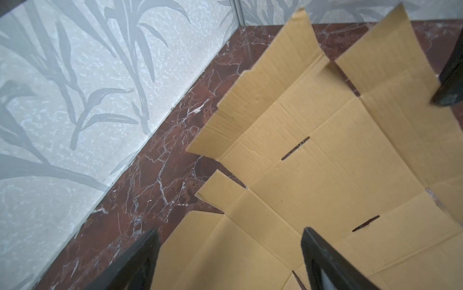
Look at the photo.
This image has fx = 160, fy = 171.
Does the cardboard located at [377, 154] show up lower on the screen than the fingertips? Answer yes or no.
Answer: No
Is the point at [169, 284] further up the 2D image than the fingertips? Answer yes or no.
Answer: No
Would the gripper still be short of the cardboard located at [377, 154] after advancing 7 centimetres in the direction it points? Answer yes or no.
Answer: Yes
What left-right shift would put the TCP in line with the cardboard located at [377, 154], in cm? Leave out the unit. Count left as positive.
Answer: -16
